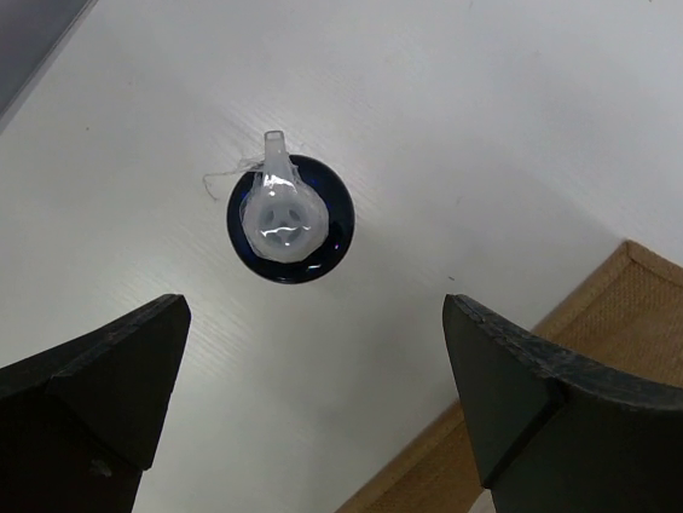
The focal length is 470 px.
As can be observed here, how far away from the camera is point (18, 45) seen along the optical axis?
1.043 feet

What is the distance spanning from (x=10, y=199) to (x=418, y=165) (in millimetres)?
289

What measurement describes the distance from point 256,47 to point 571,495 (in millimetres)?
320

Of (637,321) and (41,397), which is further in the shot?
(637,321)

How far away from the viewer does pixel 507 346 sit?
0.101 meters

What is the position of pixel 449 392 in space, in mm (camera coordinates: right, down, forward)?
(79, 100, 348)

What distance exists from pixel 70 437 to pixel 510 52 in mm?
345

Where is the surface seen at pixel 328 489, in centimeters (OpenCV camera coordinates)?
(-1.0, 17.3, 35.0)

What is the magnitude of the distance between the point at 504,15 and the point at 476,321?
0.943 ft

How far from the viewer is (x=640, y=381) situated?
0.270ft

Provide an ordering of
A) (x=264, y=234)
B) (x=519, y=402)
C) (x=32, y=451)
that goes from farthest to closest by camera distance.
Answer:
1. (x=264, y=234)
2. (x=519, y=402)
3. (x=32, y=451)

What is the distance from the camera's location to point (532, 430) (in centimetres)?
8.9

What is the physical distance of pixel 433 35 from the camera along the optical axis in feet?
1.071

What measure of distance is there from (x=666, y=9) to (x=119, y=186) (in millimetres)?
404

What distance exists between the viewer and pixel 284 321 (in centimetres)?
34.0

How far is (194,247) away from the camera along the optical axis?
33.3 centimetres

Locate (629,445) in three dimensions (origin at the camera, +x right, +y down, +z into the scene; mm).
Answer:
(37, 24, 60)

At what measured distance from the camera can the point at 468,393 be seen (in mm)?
129

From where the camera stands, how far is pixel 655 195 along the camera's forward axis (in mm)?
343

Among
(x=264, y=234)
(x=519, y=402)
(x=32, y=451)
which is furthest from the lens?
(x=264, y=234)

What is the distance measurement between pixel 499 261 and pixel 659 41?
191 millimetres

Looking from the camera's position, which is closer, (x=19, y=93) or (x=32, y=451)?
(x=32, y=451)

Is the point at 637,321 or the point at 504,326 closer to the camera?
the point at 504,326
